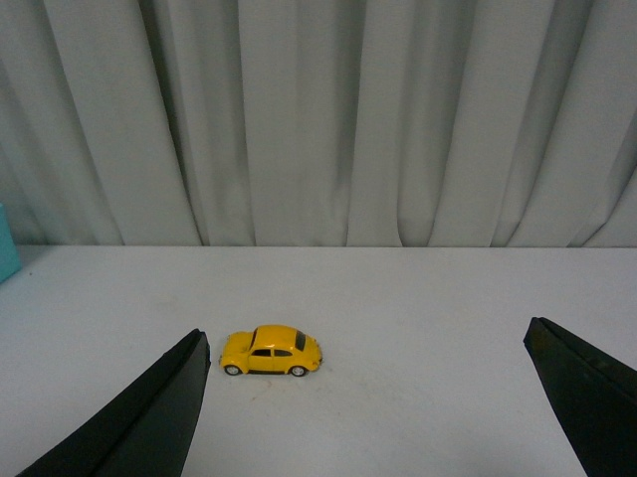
How far is the surface at (530, 25) from where the picture was taken? (in mm) No need to be exact. Number only. 407
Say the depth of the surface at (489, 101). (in mm) No need to be exact. Number only. 453
Find the depth of the yellow beetle toy located at (271, 350). (in mm) No need to be exact. Number only. 366
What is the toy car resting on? The toy car is on a white table.
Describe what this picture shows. A small yellow toy car sits on a white table in front of a grey curtain, with two dark gripper fingers at the bottom and part of a teal object at the left edge.
The surface at (413, 435) vs the surface at (106, 442), which is nearer the lens? surface at (106, 442)
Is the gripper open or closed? It is open.
